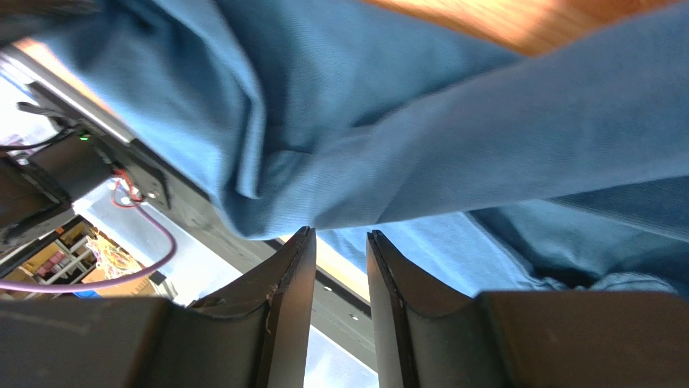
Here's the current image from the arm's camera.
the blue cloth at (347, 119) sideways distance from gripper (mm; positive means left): -4
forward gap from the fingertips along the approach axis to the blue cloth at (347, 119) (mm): 48
